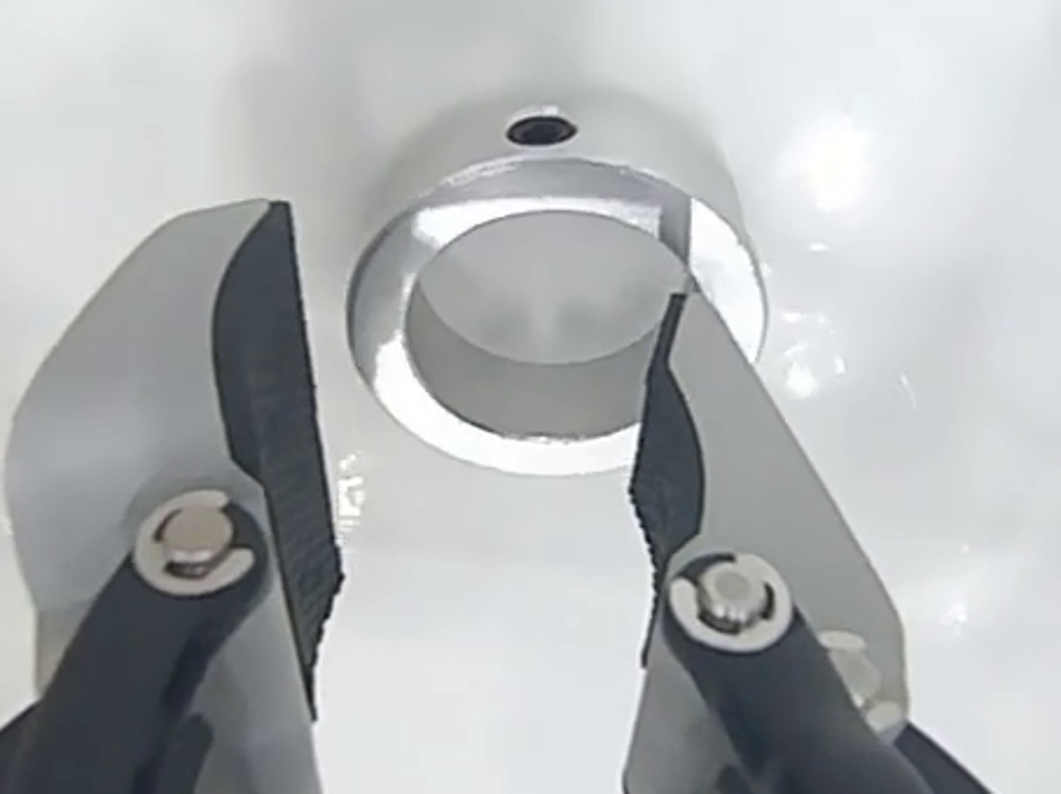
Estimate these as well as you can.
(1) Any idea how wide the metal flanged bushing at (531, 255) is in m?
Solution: around 0.051 m
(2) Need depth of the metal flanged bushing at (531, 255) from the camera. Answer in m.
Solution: around 0.146 m
